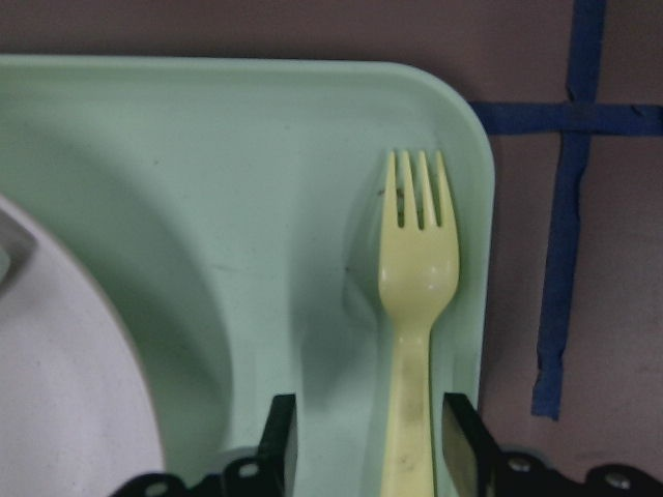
Find the left/right offset of the plate at pixel [212, 186] relative to the tips of the gripper.
(a) left by 51 mm
(b) right by 51 mm
(a) left by 51 mm
Could you tell me the side and height adjustment to line the gripper up with the fork at pixel [418, 276]?
(a) right by 15 mm, up by 49 mm
(b) right by 15 mm, down by 49 mm
(a) right by 15 mm, up by 49 mm
What depth would a depth sensor at the camera report for the plate at pixel [212, 186]?
(a) 646 mm
(b) 316 mm
(c) 76 mm
(d) 155 mm
(d) 155 mm
